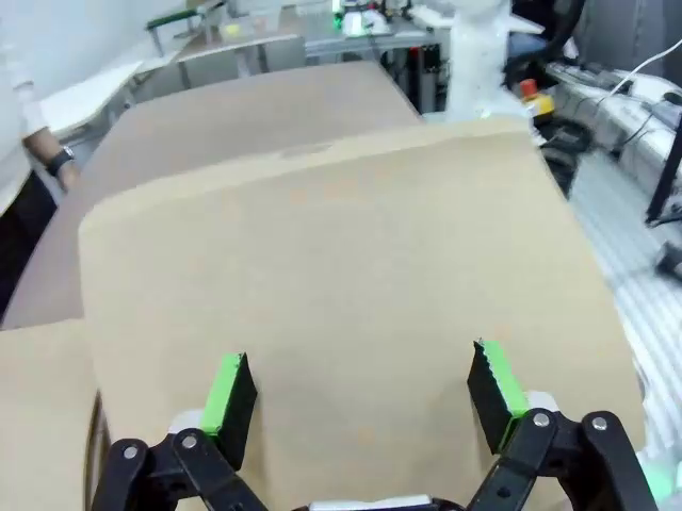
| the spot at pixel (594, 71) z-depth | 81 cm |
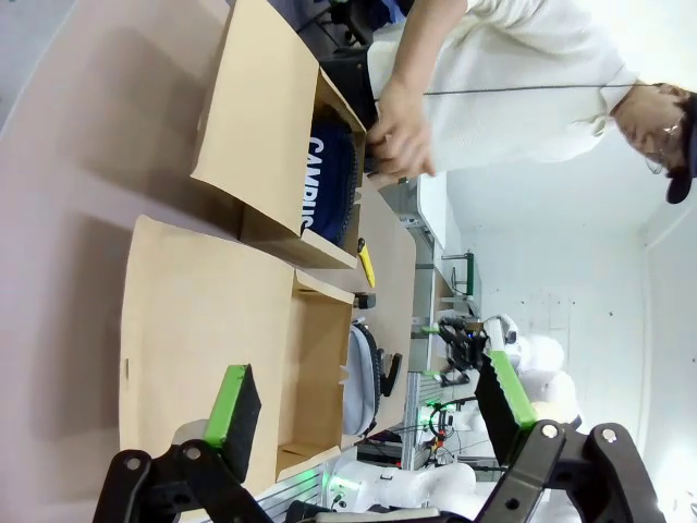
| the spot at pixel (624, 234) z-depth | 303 cm |
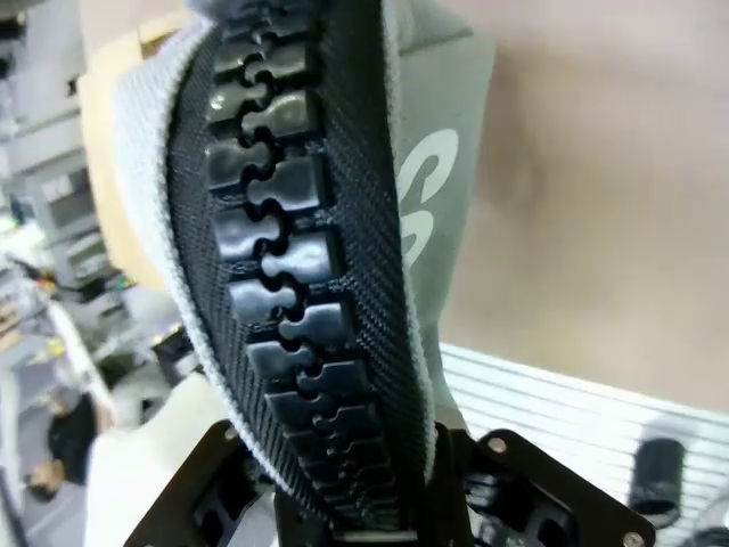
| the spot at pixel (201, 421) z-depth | 47 cm |
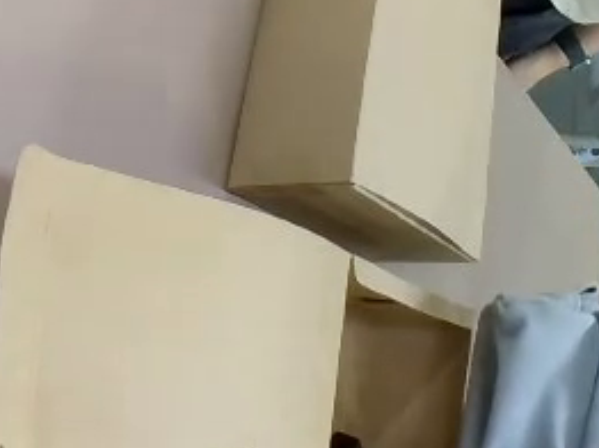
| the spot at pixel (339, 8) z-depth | 47 cm |
